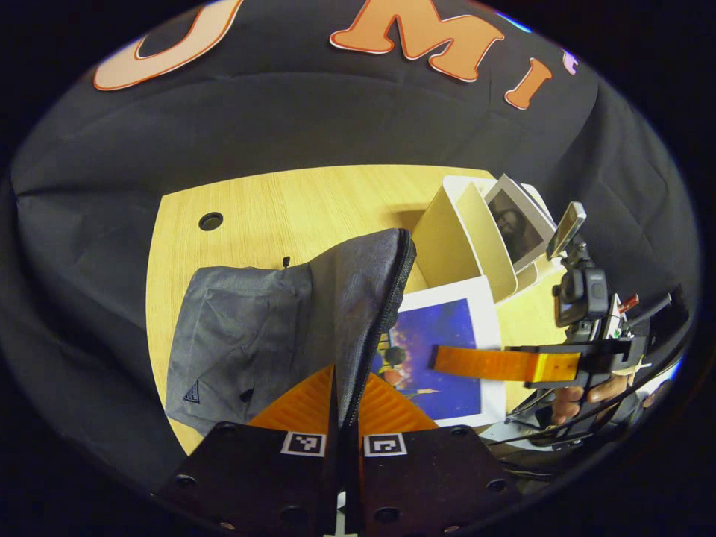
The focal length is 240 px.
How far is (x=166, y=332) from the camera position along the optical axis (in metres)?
0.303

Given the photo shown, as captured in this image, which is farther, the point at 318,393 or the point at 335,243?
the point at 335,243

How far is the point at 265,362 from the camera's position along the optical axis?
0.299m

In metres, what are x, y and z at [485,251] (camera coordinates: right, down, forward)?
(0.237, -0.036, 0.396)

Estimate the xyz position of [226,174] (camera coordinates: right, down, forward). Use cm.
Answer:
(-32.4, -27.2, 48.8)

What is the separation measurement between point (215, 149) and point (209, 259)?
28.4 centimetres

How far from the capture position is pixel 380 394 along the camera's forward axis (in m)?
0.105

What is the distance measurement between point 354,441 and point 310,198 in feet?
1.792

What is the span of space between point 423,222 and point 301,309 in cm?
29.9

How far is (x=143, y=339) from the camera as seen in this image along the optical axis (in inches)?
12.34

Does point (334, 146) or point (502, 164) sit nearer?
point (334, 146)

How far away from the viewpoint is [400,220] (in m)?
0.556

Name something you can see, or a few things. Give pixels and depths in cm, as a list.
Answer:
- greyish picture cover (517, 224): 34.9 cm
- grey woven-fabric schoolbag (253, 335): 31.6 cm

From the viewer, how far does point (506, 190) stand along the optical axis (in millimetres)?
355

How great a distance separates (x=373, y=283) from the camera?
0.423 feet

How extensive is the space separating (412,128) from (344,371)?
0.652m

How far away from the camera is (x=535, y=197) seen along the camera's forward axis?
43.7 centimetres

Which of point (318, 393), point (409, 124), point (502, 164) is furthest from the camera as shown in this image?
point (502, 164)
